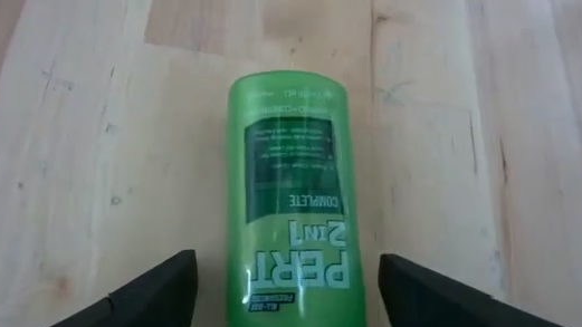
gripper aim correction toward the green bottle at (296, 224):
0.0 cm right, 2.0 cm up
the green bottle at (296, 224) depth estimate:
9.0 cm
